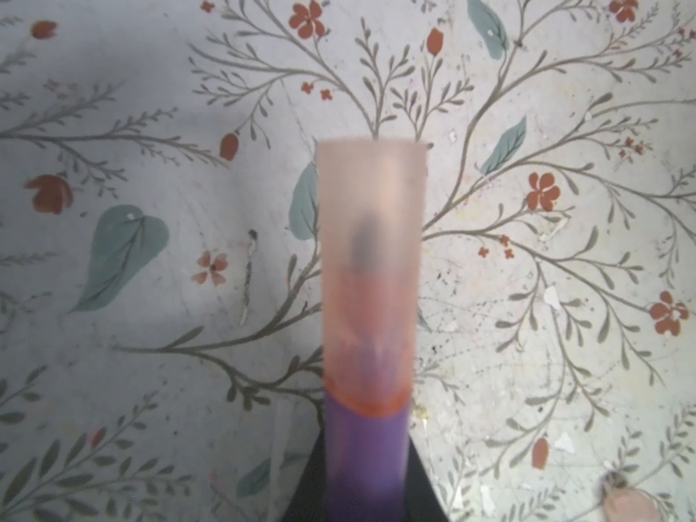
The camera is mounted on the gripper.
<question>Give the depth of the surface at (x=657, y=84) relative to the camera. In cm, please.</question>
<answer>12.3 cm.</answer>
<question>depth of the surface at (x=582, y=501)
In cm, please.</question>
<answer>10.9 cm.</answer>
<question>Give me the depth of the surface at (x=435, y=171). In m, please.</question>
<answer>0.108 m.</answer>
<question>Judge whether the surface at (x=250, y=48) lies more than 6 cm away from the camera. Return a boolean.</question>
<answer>True</answer>
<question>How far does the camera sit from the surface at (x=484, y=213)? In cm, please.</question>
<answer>11.0 cm.</answer>
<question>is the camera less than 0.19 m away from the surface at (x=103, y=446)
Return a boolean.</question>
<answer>True</answer>
